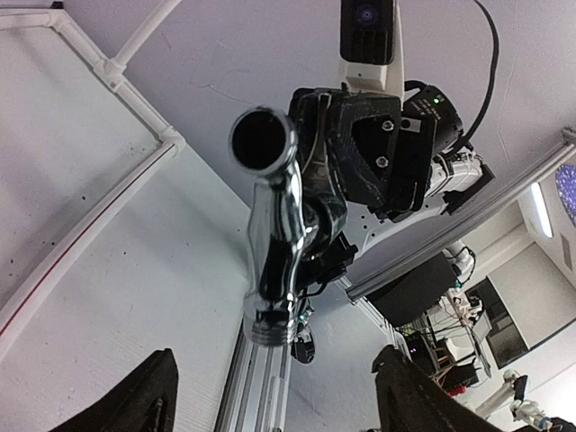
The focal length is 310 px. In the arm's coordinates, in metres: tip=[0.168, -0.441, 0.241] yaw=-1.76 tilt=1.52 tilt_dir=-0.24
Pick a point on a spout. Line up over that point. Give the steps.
Spout: at (263, 137)
Where the gripper would land: (74, 430)
Offset right in the picture ≈ -0.054 m, after correcting for the viewing angle (in raw pixels, the point is right of the landing spot)
Offset up in the picture ≈ 0.022 m
Picture right, in the arm's axes = (cos(yaw), sin(yaw)) = (cos(-1.76), sin(-1.76)) = (-0.188, -0.982)
Picture up, in the arm's axes = (-sin(yaw), cos(yaw)) = (0.982, -0.188)
Move = offset right · picture right + offset up · picture up = -0.054 · (-0.188, -0.982) + 0.022 · (0.982, -0.188) = (0.032, 0.049) m
Target = tip + move = (0.168, -0.441) + (0.032, 0.049) = (0.200, -0.392) m
Length of the move = √(0.032² + 0.049²) = 0.059 m
Lined up before the move (within 0.02 m)? 0.059 ≥ 0.02, so no
